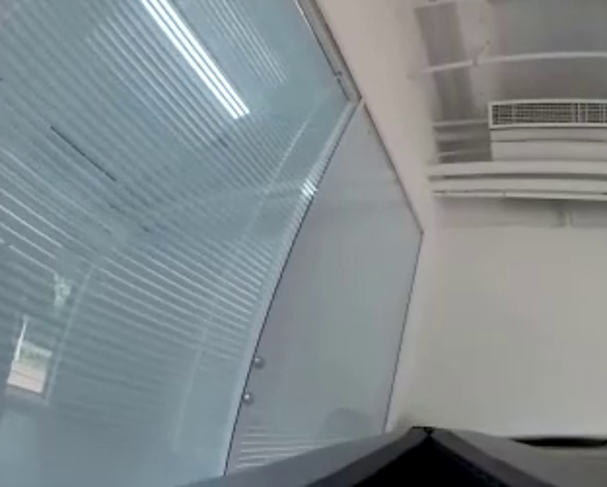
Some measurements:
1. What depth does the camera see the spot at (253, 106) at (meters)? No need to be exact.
0.87m.
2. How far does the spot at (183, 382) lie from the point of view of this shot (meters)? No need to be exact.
0.69m.
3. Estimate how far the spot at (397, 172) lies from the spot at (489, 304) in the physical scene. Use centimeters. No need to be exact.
111cm.
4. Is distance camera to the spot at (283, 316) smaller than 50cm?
No.
